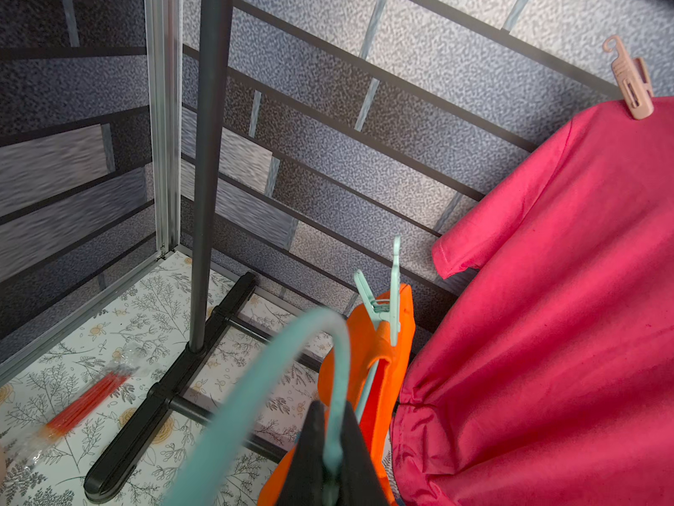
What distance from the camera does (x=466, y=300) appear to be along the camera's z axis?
42.6cm

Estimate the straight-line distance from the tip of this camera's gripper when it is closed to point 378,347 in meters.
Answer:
0.09

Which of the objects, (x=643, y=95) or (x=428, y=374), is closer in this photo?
(x=643, y=95)

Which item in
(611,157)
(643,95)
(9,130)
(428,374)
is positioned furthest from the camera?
(428,374)

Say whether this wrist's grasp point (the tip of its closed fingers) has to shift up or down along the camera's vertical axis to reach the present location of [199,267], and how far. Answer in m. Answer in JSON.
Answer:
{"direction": "up", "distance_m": 0.034}

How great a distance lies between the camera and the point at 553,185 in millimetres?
329

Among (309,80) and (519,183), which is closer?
(519,183)

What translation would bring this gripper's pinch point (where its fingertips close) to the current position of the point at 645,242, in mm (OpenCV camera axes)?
(287, -59, 177)

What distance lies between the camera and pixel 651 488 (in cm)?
27.2

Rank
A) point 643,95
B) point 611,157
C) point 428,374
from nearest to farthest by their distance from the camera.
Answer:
point 643,95
point 611,157
point 428,374

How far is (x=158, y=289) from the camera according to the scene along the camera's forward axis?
0.56 meters

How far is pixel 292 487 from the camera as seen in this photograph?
0.203ft

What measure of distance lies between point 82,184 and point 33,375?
271 millimetres

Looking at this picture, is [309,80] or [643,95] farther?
[309,80]

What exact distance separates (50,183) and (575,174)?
0.65 meters

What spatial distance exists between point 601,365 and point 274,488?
0.34m

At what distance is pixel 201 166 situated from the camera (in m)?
0.26

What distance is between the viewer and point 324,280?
615 millimetres

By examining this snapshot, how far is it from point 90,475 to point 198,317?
19.9cm

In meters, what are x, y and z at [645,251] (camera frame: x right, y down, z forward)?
(0.283, -0.002, 0.273)

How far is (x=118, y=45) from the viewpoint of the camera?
385 millimetres

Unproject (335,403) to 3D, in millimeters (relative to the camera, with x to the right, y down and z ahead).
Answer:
(-1, 40, 81)

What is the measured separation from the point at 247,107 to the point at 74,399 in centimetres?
48.7

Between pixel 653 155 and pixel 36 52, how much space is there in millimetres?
635

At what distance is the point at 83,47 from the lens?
1.130 feet

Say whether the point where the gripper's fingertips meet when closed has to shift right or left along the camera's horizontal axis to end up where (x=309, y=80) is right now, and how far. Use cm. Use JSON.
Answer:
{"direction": "left", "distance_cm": 3.8}

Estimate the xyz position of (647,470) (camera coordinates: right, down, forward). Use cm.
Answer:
(28.6, 18.8, 27.5)
